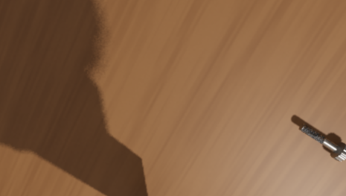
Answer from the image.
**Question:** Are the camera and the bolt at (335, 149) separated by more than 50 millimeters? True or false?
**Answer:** true

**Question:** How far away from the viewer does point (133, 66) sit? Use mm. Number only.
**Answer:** 124

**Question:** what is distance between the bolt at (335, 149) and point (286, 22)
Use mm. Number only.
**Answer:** 52

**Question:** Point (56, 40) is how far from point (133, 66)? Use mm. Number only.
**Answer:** 32

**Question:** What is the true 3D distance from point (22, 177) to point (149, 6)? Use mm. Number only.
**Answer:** 93

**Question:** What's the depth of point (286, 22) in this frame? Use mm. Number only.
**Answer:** 120

